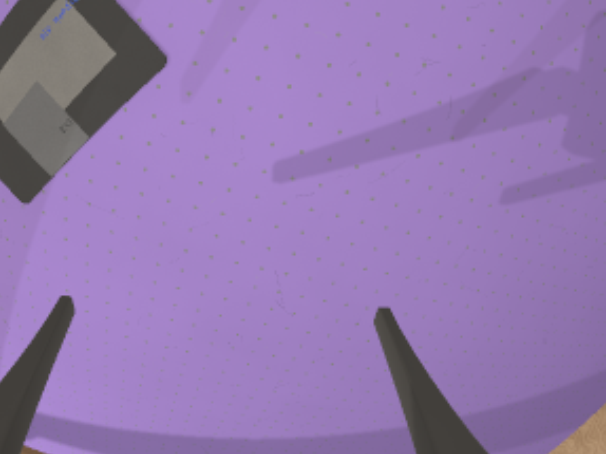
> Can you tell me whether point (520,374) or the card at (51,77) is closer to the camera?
card at (51,77)
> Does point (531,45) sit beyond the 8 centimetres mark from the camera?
Yes
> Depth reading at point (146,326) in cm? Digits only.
17.1
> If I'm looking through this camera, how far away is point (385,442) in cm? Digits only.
25.0
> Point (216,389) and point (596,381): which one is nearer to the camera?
point (216,389)
